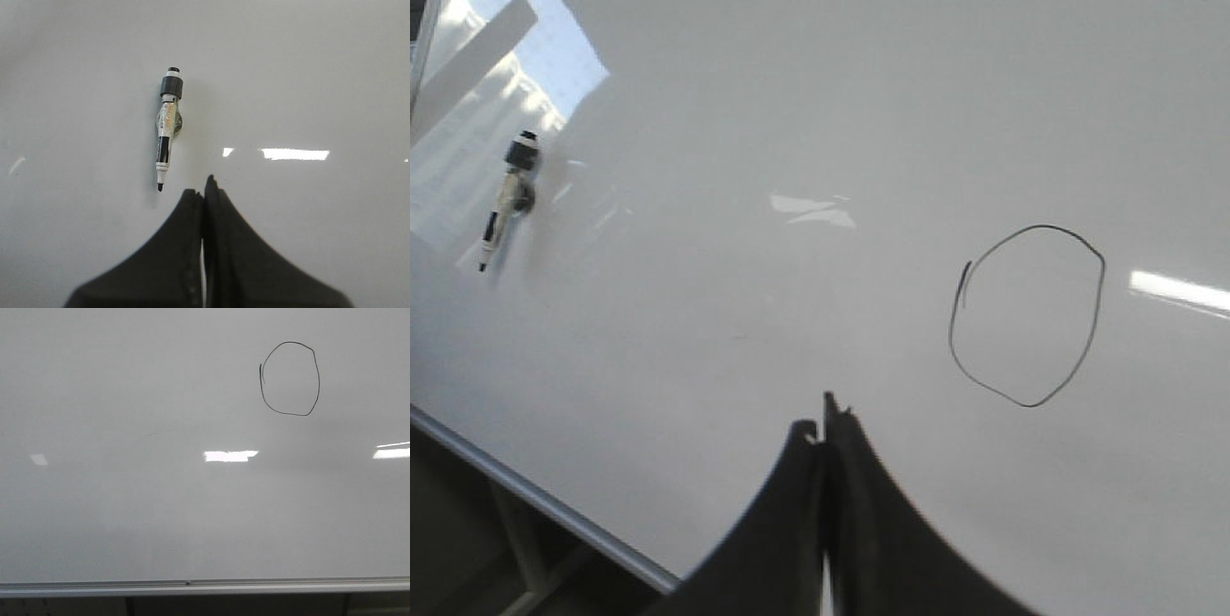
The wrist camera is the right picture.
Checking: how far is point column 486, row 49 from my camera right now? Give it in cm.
65.5 cm.
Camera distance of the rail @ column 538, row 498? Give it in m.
0.575 m.
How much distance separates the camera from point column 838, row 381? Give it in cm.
43.9 cm.
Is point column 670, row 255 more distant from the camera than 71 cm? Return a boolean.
False
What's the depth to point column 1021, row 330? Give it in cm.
38.7 cm.
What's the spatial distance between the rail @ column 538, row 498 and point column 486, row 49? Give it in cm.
45.1 cm.
